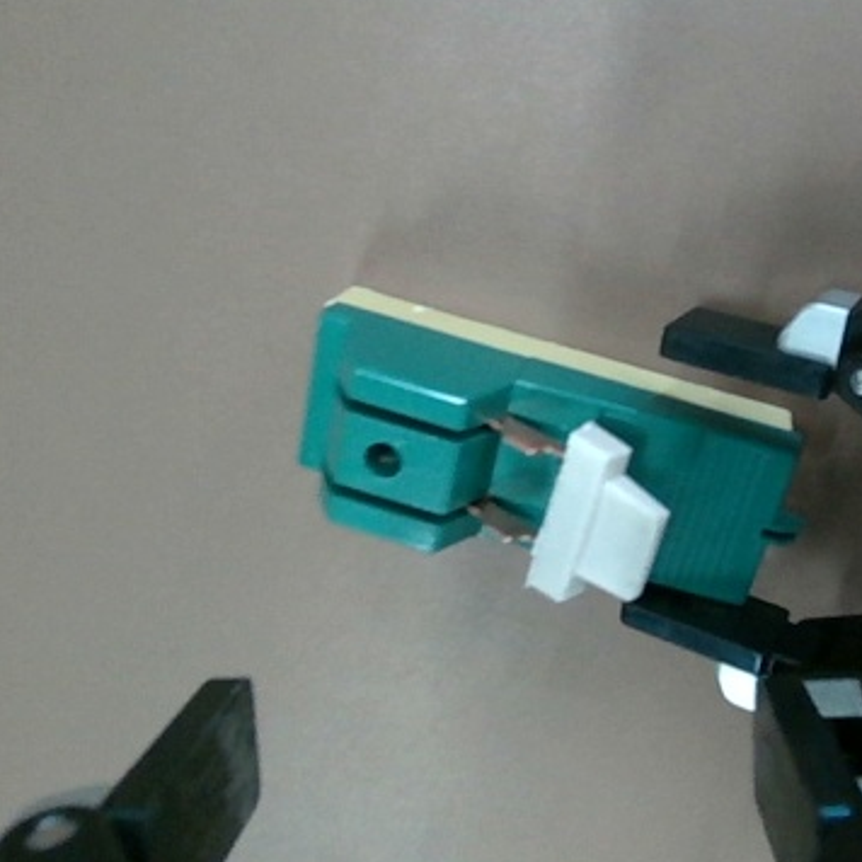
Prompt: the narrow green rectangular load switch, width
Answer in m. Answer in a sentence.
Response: The narrow green rectangular load switch is roughly 0.049 m across.

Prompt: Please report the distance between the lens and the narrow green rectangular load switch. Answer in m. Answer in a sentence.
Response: Relative to the camera, the narrow green rectangular load switch sits at a depth of 0.202 m.

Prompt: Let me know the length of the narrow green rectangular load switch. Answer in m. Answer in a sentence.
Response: Taking its longest dimension, the narrow green rectangular load switch measures about 0.119 m.

